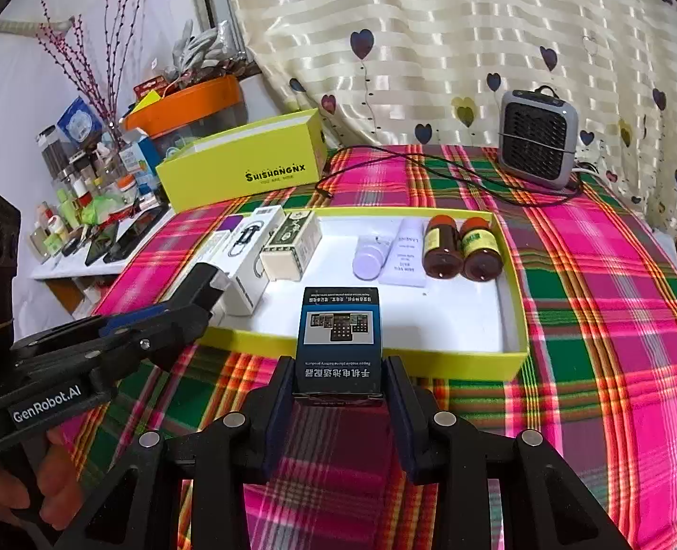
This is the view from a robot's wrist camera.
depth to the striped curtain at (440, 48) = 467 millimeters
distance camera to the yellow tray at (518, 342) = 152 millimeters
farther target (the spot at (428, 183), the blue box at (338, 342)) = the spot at (428, 183)
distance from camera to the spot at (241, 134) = 503 millimeters
